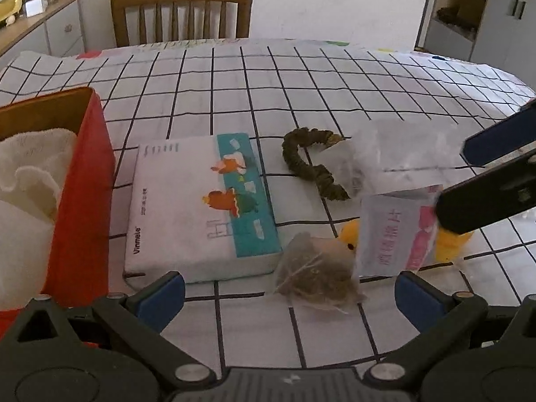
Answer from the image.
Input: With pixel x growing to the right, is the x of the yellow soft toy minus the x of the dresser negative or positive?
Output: Positive
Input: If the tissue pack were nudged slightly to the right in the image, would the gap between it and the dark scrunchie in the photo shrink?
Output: Yes
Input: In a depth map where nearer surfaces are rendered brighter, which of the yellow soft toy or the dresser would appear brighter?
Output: The yellow soft toy
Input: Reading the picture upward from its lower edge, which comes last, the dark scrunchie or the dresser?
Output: The dresser
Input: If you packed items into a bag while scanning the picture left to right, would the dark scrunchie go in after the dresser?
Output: Yes
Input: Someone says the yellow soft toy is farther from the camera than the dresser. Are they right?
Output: No
